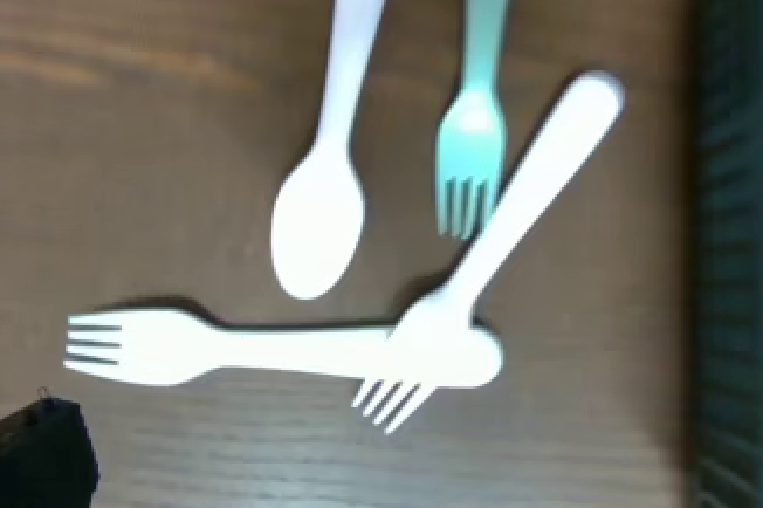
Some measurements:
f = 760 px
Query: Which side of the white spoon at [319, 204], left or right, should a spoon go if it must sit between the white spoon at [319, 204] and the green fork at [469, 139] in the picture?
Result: Right.
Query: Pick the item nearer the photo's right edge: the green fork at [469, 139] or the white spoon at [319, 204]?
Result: The green fork.
